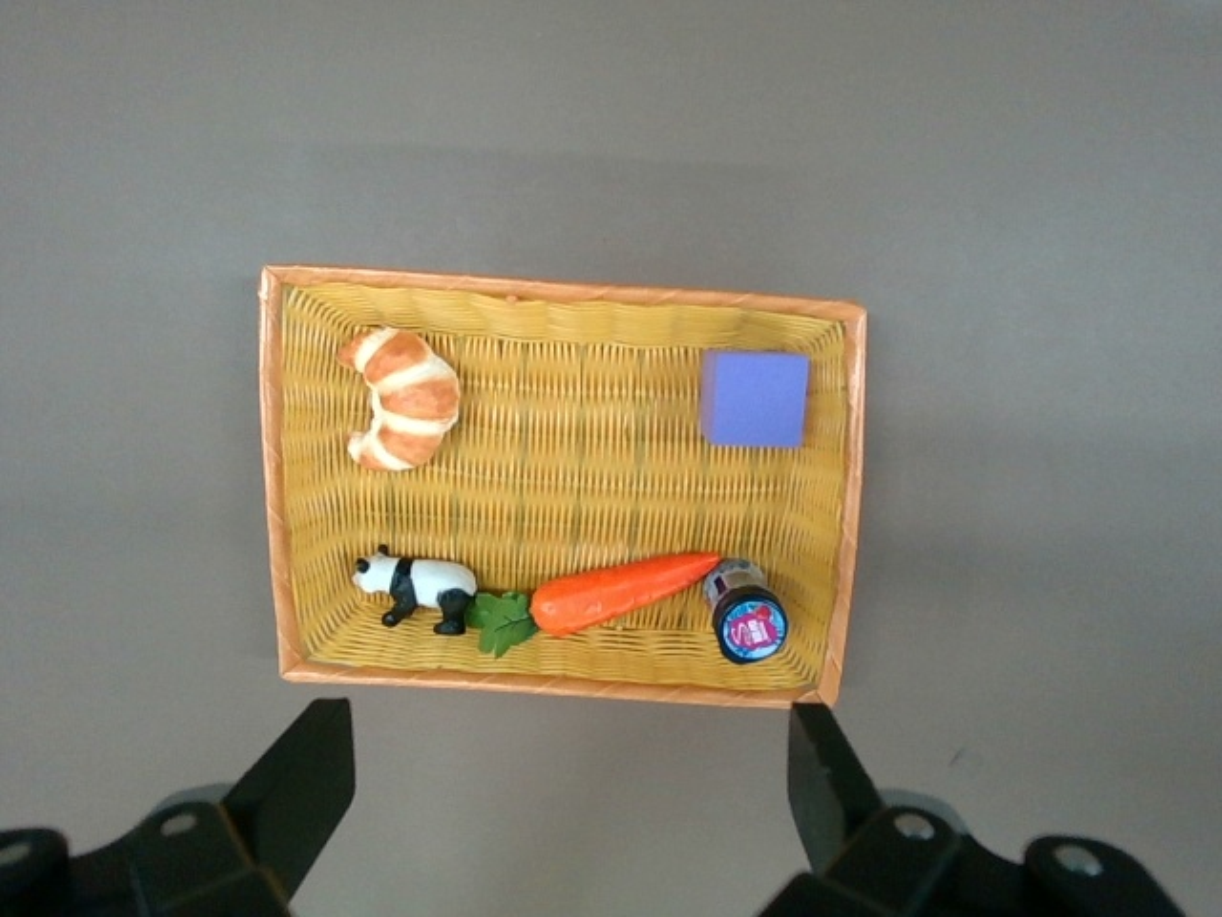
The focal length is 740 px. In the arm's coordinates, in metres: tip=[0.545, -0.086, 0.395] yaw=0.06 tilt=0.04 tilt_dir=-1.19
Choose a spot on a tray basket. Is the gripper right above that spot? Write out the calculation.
Tray basket: pixel (554, 297)
Going straight down, the gripper lands at: (596, 482)
Offset right in the image ≈ -0.022 m
Offset up in the image ≈ 0.132 m
Image right, in the arm's axes = (cos(yaw), sin(yaw)) = (cos(0.06), sin(0.06)) = (0.998, 0.060)
Image up, in the arm's axes = (-sin(yaw), cos(yaw)) = (-0.060, 0.998)
Move = offset right × image right + offset up × image up = -0.022 × (0.998, 0.060) + 0.132 × (-0.060, 0.998) = (-0.030, 0.130) m
Goal = tip + move = (0.545, -0.086) + (-0.030, 0.130) = (0.515, 0.044) m
Distance to move = √((-0.030)² + 0.130²) = 0.133 m
Lined up (within 0.02 m)? 0.133 ≥ 0.02, so no
